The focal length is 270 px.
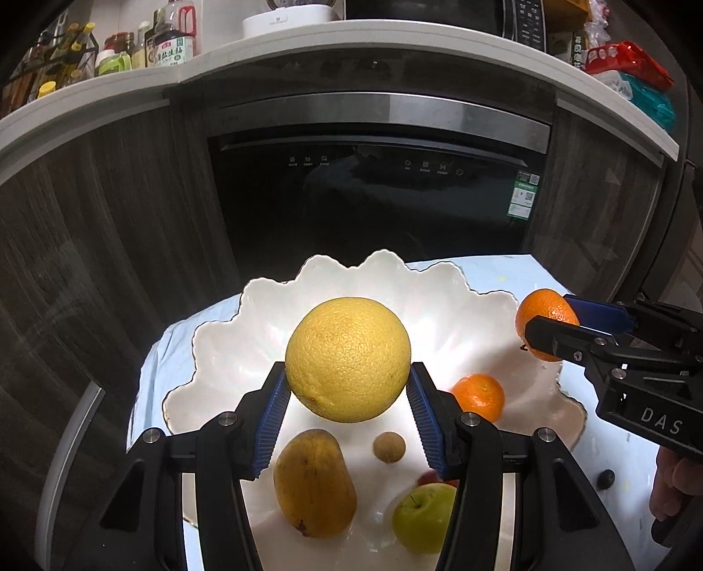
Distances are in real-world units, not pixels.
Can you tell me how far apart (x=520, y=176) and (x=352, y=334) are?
0.414 meters

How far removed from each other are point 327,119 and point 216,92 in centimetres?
21.0

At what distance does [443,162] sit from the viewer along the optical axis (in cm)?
35.5

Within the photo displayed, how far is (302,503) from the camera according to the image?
0.118 m

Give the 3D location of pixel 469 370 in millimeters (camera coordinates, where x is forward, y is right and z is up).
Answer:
(217, 107, -64)

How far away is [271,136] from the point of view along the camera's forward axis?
37.2cm

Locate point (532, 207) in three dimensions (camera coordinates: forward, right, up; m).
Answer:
(0.359, 0.309, 0.153)

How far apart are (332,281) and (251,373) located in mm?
105

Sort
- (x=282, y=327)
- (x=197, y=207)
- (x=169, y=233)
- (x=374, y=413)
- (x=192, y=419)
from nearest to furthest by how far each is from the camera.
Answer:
1. (x=374, y=413)
2. (x=192, y=419)
3. (x=282, y=327)
4. (x=169, y=233)
5. (x=197, y=207)

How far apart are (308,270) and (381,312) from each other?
139 millimetres

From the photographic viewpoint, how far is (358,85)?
0.981 feet

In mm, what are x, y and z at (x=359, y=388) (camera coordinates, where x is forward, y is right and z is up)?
(90, 4, -31)

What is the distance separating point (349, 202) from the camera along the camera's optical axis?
0.434 meters

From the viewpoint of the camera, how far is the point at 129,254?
31.7 cm

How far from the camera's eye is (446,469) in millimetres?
61

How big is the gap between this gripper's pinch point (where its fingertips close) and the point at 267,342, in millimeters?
102

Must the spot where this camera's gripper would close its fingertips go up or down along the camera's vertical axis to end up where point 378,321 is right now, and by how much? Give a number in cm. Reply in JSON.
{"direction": "up", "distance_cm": 2.6}

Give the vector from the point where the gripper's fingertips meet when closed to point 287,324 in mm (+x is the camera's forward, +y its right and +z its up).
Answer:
(90, -50, 13)

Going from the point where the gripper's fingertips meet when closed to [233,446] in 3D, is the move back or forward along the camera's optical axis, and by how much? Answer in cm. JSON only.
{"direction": "back", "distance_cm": 6.5}

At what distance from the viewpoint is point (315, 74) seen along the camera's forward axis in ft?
0.964

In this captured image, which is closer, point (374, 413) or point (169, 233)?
point (374, 413)

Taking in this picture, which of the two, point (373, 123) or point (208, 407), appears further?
point (373, 123)

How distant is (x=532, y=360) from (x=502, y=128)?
330mm

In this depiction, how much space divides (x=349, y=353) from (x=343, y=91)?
15.27 inches

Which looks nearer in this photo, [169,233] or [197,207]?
[169,233]

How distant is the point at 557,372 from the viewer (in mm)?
153

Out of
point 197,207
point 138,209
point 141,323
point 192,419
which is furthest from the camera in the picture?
point 197,207
